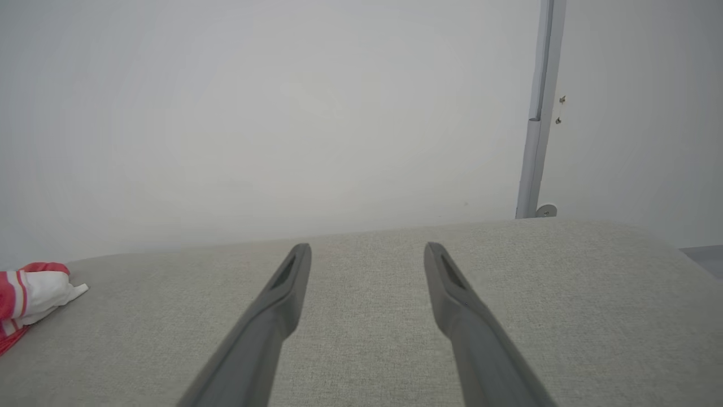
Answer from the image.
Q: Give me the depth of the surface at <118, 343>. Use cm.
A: 30cm
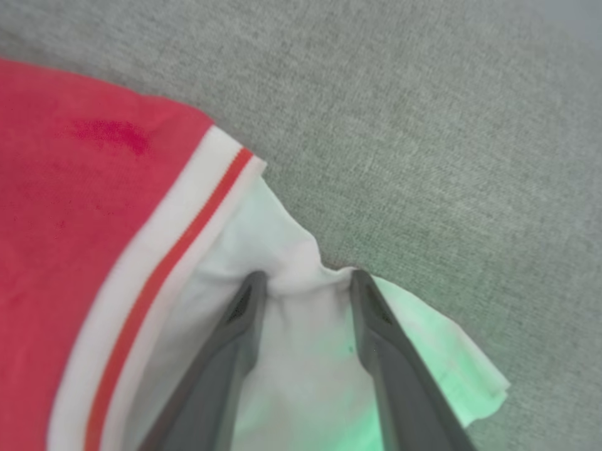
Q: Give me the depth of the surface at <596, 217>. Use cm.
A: 13cm
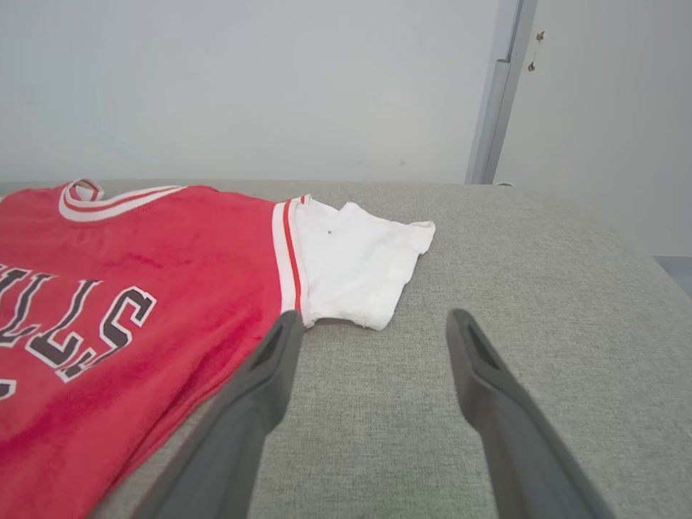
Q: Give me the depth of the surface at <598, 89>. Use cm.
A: 53cm
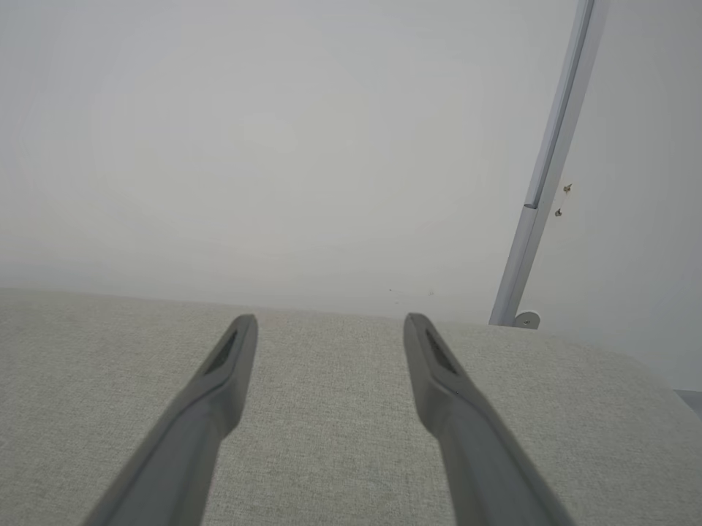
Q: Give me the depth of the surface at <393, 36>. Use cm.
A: 45cm
